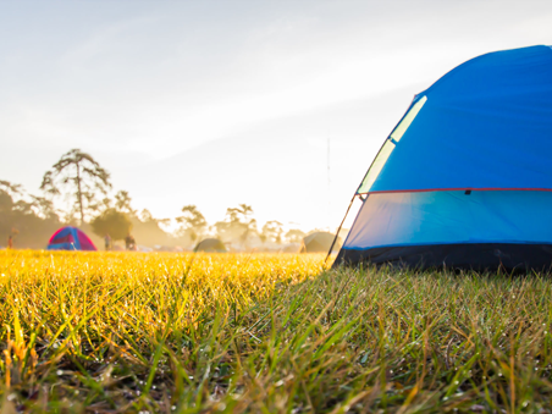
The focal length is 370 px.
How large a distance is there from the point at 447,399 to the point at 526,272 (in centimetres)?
216

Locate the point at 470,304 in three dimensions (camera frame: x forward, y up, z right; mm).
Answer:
(1247, -334, 666)

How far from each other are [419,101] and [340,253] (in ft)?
4.90

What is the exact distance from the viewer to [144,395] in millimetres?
590

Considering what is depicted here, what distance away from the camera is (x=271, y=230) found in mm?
46635

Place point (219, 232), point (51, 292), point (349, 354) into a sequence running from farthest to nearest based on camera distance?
point (219, 232) > point (51, 292) > point (349, 354)

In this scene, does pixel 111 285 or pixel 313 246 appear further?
pixel 313 246

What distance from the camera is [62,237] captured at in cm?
1360

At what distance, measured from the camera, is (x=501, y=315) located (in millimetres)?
1063

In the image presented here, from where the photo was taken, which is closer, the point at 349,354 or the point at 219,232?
the point at 349,354

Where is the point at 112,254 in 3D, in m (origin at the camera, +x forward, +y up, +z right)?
(4.50, -0.58, -1.97)

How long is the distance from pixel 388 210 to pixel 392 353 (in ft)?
7.47

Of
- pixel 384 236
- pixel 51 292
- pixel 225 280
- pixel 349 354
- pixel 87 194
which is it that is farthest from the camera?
pixel 87 194

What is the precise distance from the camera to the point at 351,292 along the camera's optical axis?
144 centimetres

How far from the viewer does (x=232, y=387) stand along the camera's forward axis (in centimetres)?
61

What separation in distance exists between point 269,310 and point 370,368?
1.63 feet

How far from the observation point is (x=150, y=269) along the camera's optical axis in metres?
2.13

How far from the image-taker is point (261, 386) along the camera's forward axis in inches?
22.2

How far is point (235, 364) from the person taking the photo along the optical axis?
76cm

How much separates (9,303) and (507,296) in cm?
181

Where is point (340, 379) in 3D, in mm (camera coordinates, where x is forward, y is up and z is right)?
(665, -312, 117)

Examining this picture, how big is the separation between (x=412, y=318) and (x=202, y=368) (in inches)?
26.1
